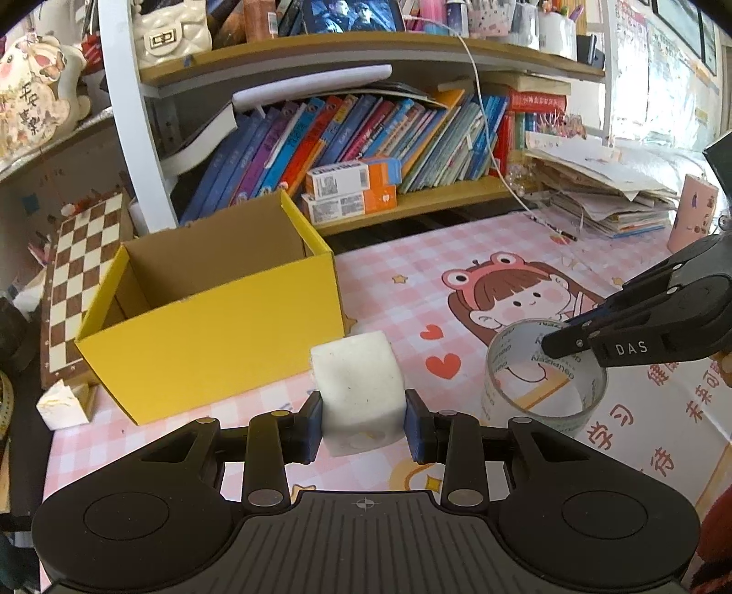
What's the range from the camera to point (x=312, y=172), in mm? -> 484 millimetres
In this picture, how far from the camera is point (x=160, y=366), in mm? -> 257 millimetres
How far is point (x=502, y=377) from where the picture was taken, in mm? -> 301 millimetres
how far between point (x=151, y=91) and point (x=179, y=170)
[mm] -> 135 millimetres
